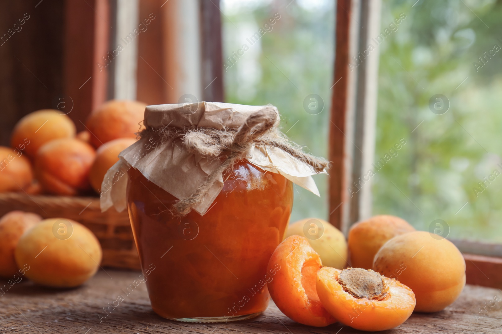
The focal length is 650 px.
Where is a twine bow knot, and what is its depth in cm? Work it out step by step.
Pixel: (233, 149)
Opposite edges: (141, 135), (326, 161)
Apparent size = sqrt((326 - 141)^2 + (161 - 135)^2) = 187 px
Actual size: about 9.6 cm
Depth = focal length * actual size / apparent size = 650 * 9.6 / 187 = 33.4 cm
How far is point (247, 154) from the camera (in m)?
0.34
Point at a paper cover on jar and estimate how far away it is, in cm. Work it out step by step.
Pixel: (194, 165)
Opposite edges: (106, 172), (325, 171)
Apparent size = sqrt((325 - 106)^2 + (172 - 171)^2) = 219 px
Actual size: about 11.5 cm
Depth = focal length * actual size / apparent size = 650 * 11.5 / 219 = 34.1 cm
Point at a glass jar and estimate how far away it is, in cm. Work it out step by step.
Pixel: (210, 244)
Opposite edges: (146, 284), (292, 195)
Apparent size = sqrt((292 - 146)^2 + (284 - 195)^2) = 171 px
Actual size: about 9.0 cm
Depth = focal length * actual size / apparent size = 650 * 9.0 / 171 = 34.2 cm
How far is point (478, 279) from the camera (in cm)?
44.3
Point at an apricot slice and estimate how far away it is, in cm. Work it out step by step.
Pixel: (364, 298)
Opposite edges: (316, 284), (412, 312)
Apparent size = sqrt((412 - 316)^2 + (312 - 284)^2) = 100 px
Actual size: about 4.9 cm
Depth = focal length * actual size / apparent size = 650 * 4.9 / 100 = 31.9 cm
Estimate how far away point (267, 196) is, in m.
0.35
